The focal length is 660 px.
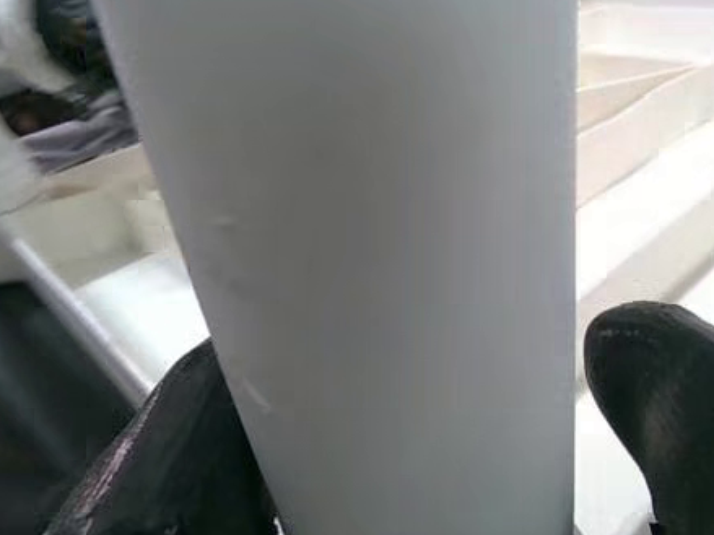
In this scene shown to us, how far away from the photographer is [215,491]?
0.062 m

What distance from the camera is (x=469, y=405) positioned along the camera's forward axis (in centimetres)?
6.0

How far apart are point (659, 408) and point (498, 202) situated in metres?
0.040

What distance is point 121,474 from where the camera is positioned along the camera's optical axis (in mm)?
62

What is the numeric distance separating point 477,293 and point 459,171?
0.42 inches

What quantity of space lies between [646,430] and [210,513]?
0.170 ft

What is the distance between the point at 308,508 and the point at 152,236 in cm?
35.3

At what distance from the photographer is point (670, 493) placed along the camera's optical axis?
2.84 inches

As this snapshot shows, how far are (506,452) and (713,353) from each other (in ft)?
0.090

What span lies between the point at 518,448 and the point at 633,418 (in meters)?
0.026

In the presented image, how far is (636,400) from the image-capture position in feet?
0.266

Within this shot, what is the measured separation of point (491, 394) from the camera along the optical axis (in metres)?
0.060

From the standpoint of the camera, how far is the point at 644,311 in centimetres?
8.5

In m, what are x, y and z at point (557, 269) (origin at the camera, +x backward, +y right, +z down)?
(-0.062, 0.019, 0.000)

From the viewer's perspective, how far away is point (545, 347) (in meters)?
0.063

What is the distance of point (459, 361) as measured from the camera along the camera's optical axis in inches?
2.27

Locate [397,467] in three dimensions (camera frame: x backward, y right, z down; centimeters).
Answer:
(-6.1, 0.4, 1.9)

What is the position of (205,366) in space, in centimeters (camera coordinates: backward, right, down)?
(-7.2, -1.6, 1.1)
